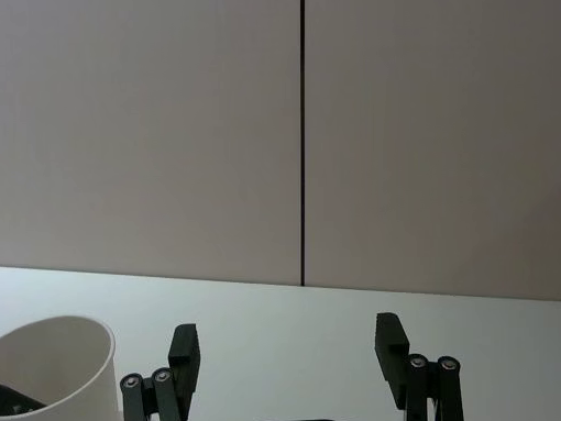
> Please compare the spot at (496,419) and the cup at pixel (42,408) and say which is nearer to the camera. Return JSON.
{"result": "cup at pixel (42,408)"}
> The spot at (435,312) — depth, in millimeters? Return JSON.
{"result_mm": 491}
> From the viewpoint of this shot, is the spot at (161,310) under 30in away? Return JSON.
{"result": true}
